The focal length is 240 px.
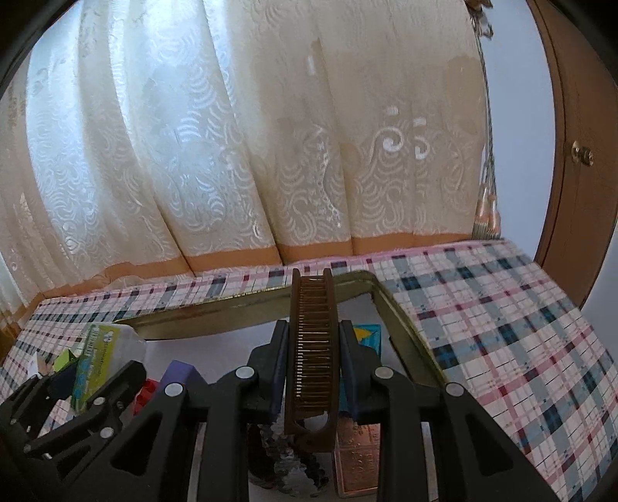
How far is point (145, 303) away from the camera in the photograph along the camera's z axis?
29.7cm

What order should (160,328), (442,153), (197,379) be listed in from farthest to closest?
(442,153) > (160,328) > (197,379)

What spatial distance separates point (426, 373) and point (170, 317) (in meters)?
0.233

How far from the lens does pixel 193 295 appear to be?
0.300 meters

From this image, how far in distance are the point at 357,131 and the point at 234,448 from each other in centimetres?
27.7

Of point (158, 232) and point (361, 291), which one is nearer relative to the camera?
point (361, 291)

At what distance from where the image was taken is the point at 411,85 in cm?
18.8

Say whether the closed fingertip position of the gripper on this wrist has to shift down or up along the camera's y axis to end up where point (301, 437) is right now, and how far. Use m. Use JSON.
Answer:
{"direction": "down", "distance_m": 0.038}

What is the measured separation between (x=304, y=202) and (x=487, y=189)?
1.053ft

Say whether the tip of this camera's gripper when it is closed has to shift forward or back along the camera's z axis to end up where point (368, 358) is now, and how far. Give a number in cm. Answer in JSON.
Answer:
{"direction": "back", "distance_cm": 4.0}

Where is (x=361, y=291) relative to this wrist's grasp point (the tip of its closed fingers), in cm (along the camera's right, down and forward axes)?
(4.8, -1.1, 10.0)

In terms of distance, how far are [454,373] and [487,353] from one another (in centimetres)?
4.5

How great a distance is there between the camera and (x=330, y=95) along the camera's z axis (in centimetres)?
20.4

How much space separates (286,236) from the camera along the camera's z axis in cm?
31.7

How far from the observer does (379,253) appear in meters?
0.323

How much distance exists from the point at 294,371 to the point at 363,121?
0.807ft

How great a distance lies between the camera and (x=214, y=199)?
0.884ft

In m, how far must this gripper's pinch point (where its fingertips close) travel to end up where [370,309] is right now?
0.107

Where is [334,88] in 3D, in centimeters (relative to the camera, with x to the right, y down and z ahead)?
(2.4, -18.7, 19.8)

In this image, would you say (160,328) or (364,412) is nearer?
(364,412)

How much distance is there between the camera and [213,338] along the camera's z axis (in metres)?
0.220

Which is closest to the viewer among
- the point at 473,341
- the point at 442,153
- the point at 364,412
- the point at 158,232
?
the point at 364,412

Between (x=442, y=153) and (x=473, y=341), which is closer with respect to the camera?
(x=473, y=341)

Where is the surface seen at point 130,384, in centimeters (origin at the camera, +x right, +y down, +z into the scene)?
(-10.7, 7.0, 9.6)

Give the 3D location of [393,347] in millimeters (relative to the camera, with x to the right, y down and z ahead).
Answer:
(72, 71, 190)

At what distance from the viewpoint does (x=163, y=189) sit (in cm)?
26.0

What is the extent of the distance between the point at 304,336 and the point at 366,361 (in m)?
0.036
